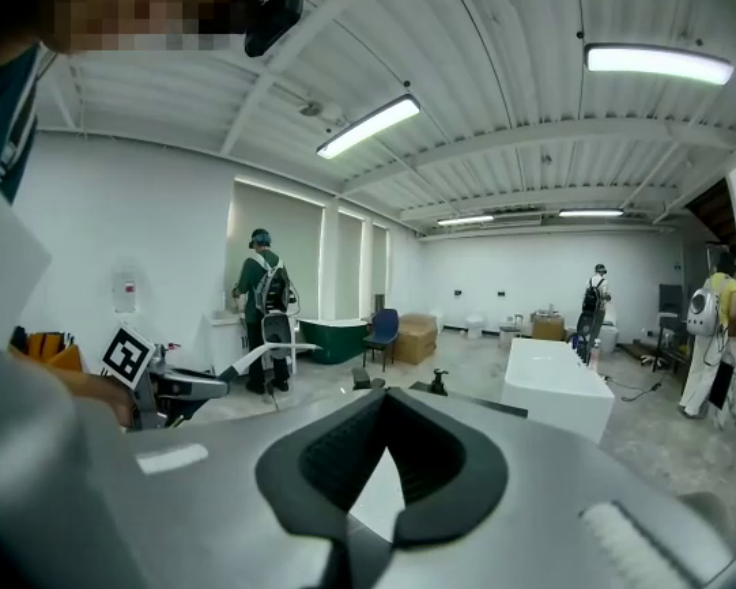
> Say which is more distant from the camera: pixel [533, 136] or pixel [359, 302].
Pixel [359, 302]
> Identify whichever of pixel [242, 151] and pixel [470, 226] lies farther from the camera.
Pixel [470, 226]
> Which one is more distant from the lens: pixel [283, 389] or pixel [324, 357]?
Pixel [324, 357]
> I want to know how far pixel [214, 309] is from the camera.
2.31 meters
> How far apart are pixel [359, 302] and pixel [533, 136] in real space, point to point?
4.02 meters
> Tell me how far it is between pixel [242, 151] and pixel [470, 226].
4.85 meters
